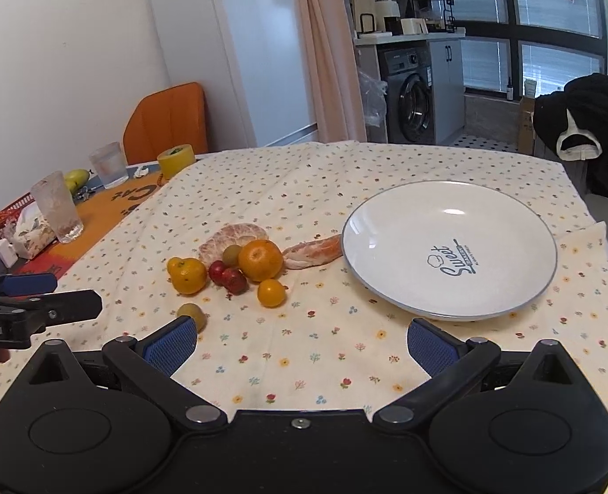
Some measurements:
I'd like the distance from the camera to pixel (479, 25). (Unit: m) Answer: About 1.926 m from the camera.
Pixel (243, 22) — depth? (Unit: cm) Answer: Estimated at 91.7 cm.
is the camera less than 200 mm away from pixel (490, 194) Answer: No
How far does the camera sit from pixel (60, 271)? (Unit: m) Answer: Close to 0.435 m.
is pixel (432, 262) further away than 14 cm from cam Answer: Yes
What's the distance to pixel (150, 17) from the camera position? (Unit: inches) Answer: Roughly 43.3 in.
